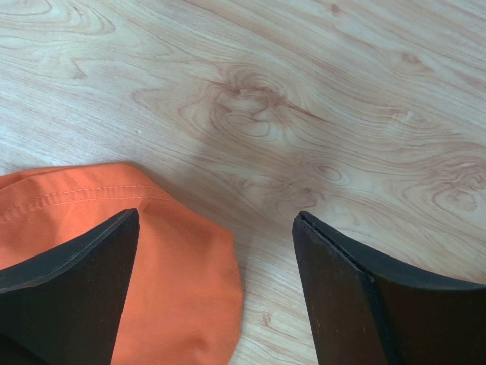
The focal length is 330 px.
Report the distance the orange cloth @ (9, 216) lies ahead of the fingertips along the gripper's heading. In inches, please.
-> 0.5 inches
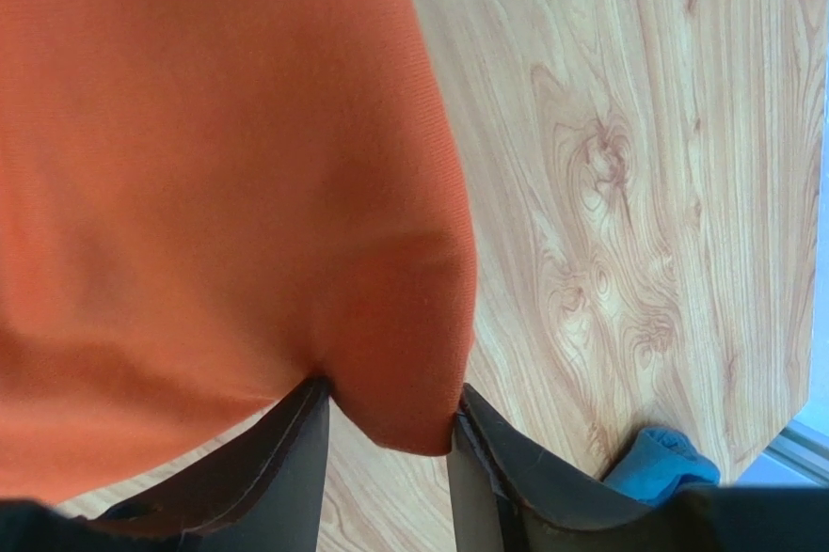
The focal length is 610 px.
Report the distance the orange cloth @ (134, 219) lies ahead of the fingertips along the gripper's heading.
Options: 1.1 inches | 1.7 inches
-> 1.1 inches
